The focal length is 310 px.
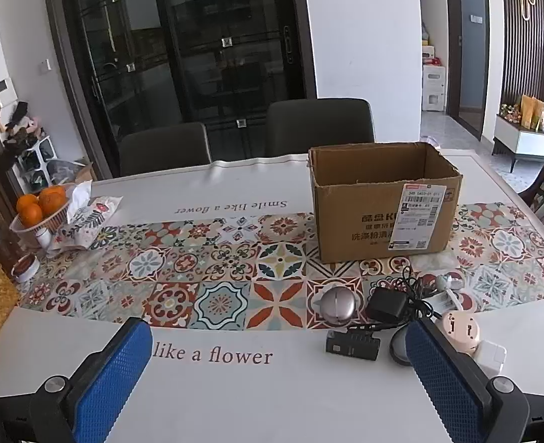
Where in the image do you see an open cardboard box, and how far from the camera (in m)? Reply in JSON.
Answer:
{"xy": [382, 207], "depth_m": 0.434}

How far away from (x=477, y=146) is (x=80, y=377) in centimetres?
324.0

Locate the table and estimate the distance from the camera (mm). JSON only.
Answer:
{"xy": [262, 433], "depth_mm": 298}

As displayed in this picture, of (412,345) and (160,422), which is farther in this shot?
(160,422)

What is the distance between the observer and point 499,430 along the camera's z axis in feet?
0.14

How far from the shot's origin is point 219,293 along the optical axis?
494 mm

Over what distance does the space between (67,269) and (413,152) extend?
2.552 feet

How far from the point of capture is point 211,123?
1.79 meters

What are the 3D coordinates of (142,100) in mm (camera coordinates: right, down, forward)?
(-840, -790, 1766)

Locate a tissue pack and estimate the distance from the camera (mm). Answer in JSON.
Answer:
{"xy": [84, 220], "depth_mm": 659}

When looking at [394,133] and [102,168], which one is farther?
[102,168]

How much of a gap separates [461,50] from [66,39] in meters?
3.88

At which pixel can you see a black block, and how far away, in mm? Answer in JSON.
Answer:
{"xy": [352, 344], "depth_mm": 356}

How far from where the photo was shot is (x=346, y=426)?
0.29 metres

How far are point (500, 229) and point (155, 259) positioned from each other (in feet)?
2.33

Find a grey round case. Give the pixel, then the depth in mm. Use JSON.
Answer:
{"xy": [337, 304], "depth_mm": 409}

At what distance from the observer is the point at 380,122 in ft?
5.23

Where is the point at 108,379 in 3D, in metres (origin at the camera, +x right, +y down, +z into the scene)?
(-0.050, 0.047, 0.075)

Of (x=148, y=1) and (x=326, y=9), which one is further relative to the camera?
(x=148, y=1)

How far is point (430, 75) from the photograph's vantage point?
307.9 centimetres

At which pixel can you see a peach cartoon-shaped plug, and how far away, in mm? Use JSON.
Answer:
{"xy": [460, 331], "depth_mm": 323}

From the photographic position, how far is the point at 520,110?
1838mm

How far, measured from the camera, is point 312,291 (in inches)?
18.43
